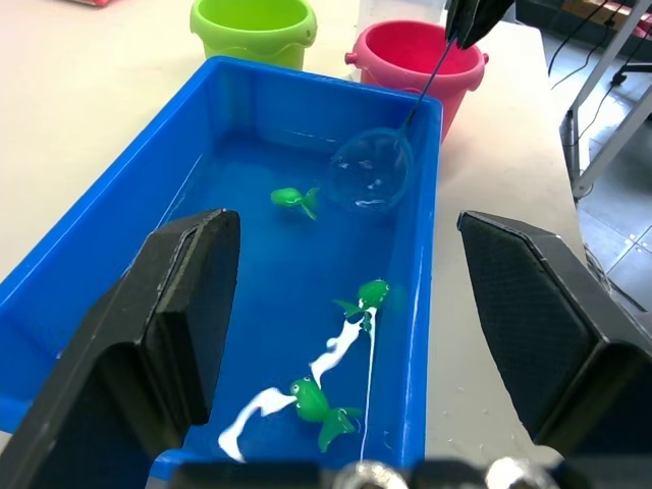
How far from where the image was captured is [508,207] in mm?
353

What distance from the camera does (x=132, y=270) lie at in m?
0.063

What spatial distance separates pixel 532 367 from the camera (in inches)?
2.70

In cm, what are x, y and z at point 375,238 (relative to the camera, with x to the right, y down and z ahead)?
(3.5, -0.4, 28.4)

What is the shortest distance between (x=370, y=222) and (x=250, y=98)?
0.451 feet

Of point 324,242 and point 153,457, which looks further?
point 324,242

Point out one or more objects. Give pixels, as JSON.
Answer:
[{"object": "net hoop", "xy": [372, 168]}]

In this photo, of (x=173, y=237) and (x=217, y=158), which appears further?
(x=217, y=158)

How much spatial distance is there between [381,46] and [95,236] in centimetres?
28.0

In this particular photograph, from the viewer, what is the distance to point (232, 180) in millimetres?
319

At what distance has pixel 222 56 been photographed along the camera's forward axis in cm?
30.6

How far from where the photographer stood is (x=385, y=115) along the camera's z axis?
30.0cm

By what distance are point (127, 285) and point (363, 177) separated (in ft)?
0.880

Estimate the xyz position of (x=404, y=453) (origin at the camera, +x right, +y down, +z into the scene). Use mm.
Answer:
(28, 74, 140)

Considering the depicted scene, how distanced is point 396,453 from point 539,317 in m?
0.106

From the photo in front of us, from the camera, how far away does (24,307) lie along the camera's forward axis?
0.572 ft

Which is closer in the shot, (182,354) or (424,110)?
(182,354)

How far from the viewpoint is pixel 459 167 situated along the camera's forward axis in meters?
0.376
